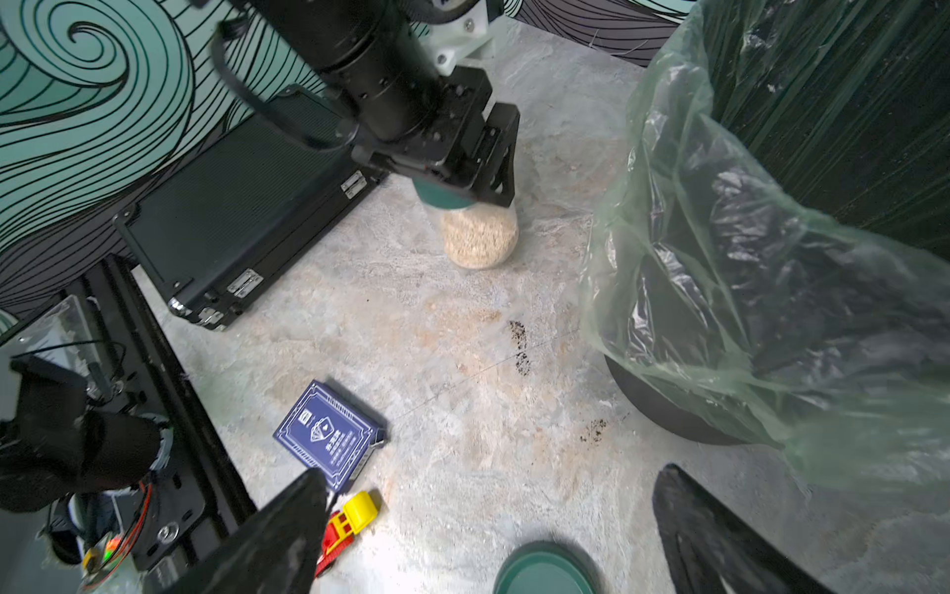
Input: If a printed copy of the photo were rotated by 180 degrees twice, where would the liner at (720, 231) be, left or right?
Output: right
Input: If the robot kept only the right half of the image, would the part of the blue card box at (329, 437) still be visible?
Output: no
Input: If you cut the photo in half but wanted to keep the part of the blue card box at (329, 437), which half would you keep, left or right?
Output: left
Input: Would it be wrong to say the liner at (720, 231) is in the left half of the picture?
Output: yes
